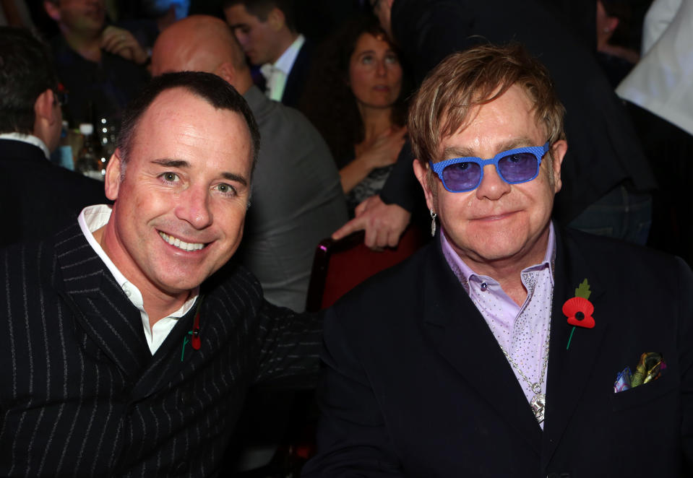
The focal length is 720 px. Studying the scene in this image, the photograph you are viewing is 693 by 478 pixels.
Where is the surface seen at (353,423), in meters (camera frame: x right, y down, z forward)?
(0.02, 0.48, 1.88)

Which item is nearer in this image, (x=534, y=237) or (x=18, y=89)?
(x=534, y=237)

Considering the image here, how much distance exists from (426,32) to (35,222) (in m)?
1.67

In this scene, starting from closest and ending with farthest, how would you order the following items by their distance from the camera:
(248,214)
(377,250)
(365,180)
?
(377,250), (248,214), (365,180)

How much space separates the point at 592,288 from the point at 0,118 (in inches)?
93.7

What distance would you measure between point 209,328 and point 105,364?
337 mm

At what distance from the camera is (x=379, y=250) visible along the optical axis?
2.63 m

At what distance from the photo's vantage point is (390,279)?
6.61 feet

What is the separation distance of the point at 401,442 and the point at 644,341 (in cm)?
68

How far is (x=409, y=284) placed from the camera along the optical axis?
1993 mm

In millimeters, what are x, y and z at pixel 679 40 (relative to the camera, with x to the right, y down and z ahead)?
(1290, -771, 2775)

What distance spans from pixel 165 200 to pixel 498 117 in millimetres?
879

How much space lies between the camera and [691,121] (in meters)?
2.75

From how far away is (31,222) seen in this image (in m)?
2.67

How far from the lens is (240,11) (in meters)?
5.81

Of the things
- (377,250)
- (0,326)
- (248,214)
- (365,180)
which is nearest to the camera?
(0,326)

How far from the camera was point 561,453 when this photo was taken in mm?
1731

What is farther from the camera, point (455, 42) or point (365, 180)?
point (365, 180)

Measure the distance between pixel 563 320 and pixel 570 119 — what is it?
1.08 metres

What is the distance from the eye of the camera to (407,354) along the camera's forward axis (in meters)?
1.86

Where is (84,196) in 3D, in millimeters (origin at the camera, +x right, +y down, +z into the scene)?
(-1003, -164, 2740)

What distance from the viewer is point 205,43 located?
372 cm
